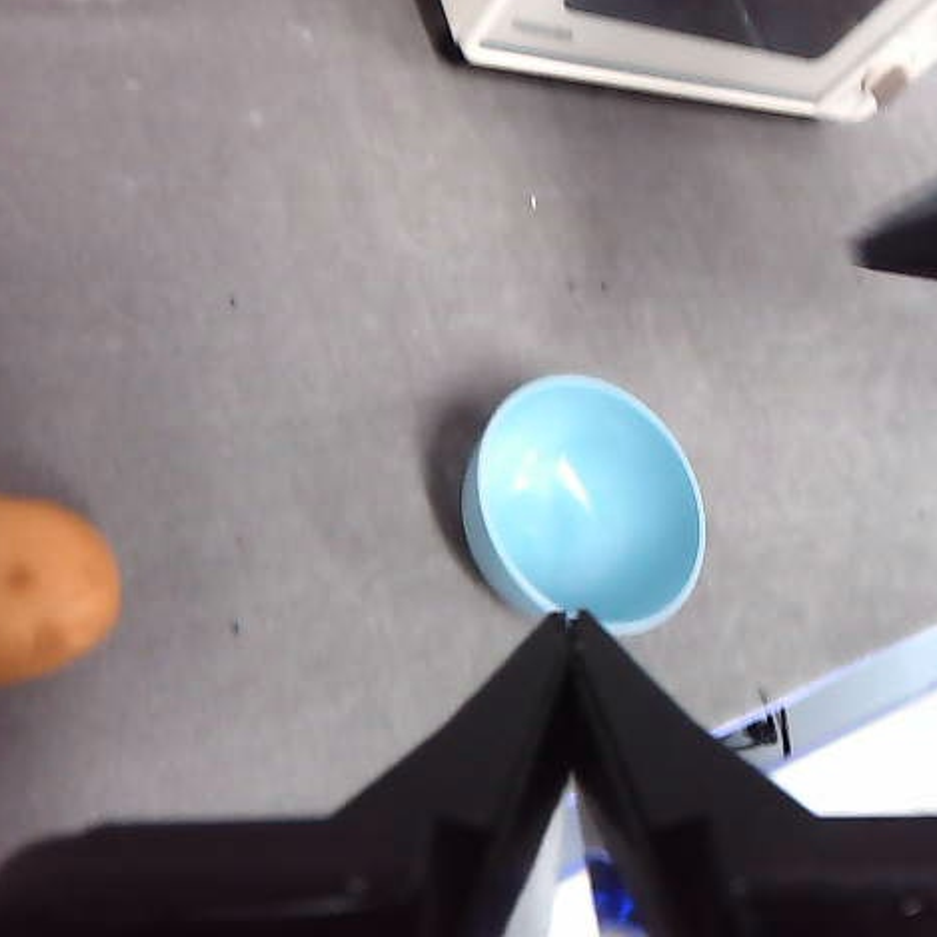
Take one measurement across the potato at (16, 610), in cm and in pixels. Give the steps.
True span ≈ 5.7 cm
Opposite edges: (16, 681), (18, 497)
Span in the image = √((18 - 16)² + (681 - 497)²) = 184 px
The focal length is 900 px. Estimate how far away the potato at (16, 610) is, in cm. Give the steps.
Distance from the camera = focal length × true span / span in the image = 900 × 5.7 / 184 = 27.9 cm
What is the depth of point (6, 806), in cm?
29.9
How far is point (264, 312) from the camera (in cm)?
41.0
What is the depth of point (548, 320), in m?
0.498
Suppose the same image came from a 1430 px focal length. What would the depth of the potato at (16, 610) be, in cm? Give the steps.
Distance from the camera = focal length × true span / span in the image = 1430 × 5.7 / 184 = 44.3 cm
